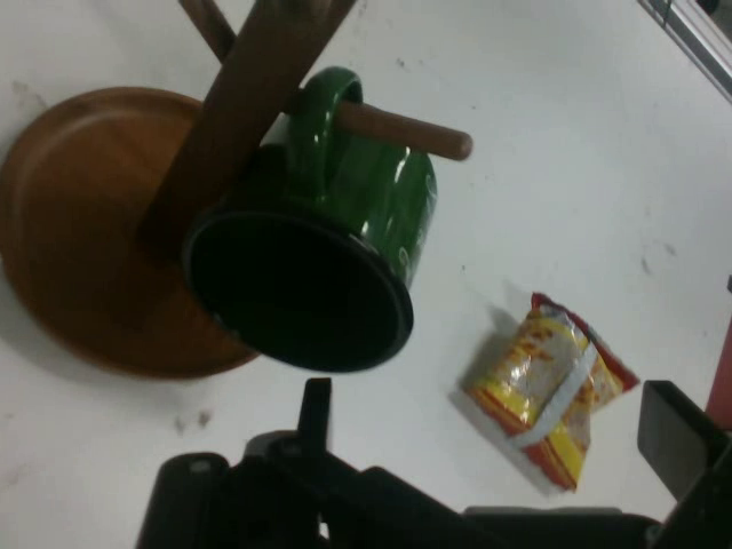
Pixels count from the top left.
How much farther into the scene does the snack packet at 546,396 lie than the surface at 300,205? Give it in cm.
16.1 centimetres.
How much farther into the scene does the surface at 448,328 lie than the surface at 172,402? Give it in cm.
9.1 centimetres.
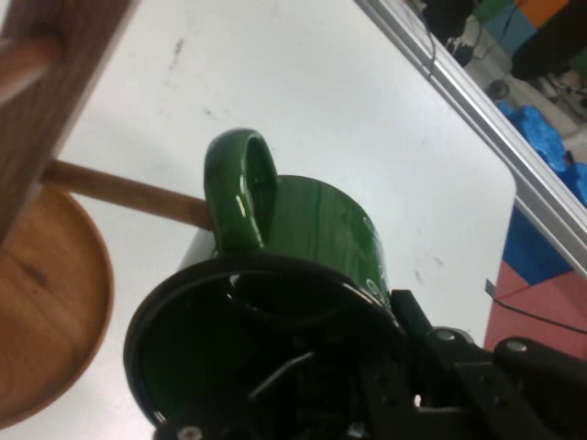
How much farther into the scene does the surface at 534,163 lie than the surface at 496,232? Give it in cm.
22.0 centimetres.
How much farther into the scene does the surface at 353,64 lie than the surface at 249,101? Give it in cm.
11.6 centimetres.
